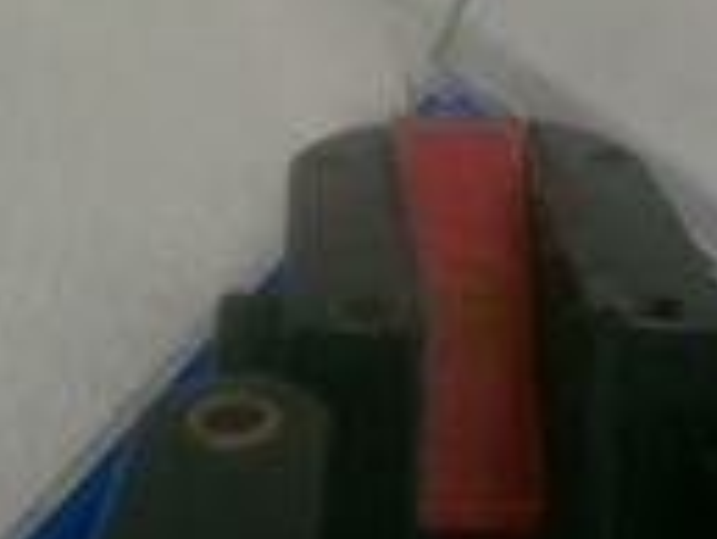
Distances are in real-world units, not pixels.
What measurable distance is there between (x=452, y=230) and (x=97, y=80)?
7.5cm

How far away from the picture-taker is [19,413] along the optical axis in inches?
5.80

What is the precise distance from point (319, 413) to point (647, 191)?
0.118 ft

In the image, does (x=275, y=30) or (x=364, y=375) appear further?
(x=275, y=30)

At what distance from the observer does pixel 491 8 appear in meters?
0.163

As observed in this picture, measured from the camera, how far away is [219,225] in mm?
154

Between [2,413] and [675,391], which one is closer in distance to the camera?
[675,391]

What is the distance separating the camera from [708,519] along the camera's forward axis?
79mm

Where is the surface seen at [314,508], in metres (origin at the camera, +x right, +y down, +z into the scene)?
(-0.002, 0.013, 0.066)

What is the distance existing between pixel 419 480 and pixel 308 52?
90mm

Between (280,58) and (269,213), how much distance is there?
22mm

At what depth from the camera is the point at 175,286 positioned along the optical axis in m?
0.152

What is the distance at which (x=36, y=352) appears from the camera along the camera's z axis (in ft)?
0.491

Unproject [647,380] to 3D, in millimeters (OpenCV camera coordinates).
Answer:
(18, 7, 78)

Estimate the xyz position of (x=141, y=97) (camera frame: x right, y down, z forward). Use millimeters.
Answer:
(-29, -23, 160)

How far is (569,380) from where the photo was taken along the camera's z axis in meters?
0.087

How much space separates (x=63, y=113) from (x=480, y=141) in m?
0.070

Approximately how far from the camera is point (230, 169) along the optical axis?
15.7cm

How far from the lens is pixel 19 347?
0.492 ft

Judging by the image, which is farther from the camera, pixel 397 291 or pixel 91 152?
pixel 91 152
